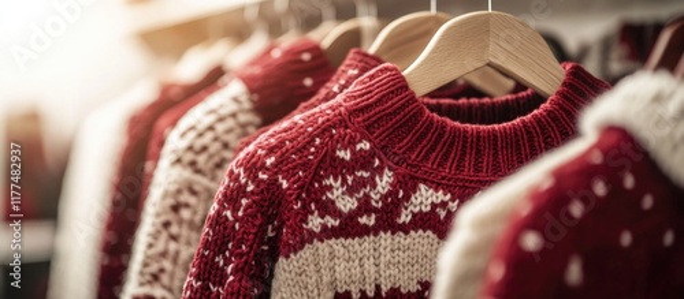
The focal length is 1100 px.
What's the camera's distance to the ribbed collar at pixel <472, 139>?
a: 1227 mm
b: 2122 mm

a

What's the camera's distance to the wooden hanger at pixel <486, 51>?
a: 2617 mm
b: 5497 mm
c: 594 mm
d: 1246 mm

d

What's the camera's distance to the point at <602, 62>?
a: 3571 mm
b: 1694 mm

b

